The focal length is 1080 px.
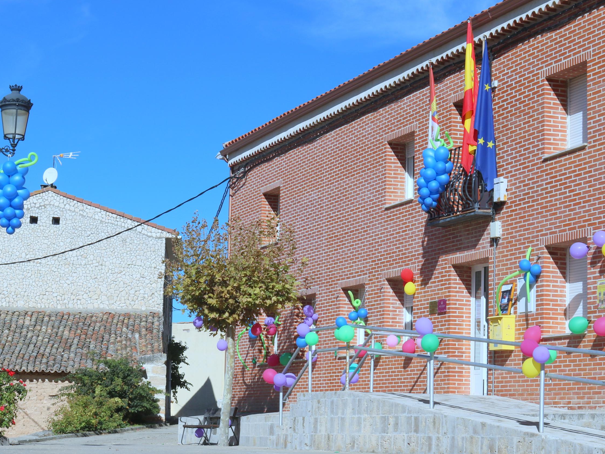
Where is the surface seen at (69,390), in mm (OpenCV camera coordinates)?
(-6579, 4612, 30459)

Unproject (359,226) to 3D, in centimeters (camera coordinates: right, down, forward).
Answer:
(114, 0, 2132)

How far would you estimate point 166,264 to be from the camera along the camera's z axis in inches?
836

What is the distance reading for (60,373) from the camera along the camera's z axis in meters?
32.5

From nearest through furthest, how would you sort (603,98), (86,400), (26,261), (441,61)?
(603,98)
(441,61)
(86,400)
(26,261)

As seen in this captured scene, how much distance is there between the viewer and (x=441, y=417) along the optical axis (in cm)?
1366

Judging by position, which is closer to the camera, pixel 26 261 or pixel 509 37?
pixel 509 37

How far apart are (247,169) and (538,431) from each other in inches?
600

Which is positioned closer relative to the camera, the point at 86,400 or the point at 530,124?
the point at 530,124

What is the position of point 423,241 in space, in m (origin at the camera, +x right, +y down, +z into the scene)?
(2.17, 0.27, 19.29)

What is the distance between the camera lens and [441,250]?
18.8 m

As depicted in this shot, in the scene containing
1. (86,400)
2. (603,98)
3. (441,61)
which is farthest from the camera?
(86,400)

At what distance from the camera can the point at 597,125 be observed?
617 inches

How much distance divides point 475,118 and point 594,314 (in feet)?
13.4

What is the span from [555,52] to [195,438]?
11.1 meters

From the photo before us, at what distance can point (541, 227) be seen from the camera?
1646 cm

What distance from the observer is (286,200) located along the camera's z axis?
24266 millimetres

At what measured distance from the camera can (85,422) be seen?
1066 inches

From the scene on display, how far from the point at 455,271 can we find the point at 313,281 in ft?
16.1

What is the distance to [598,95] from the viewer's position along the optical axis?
15739mm

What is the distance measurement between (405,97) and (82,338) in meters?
18.3

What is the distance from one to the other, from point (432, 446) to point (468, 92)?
6267 millimetres

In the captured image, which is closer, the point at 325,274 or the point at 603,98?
the point at 603,98
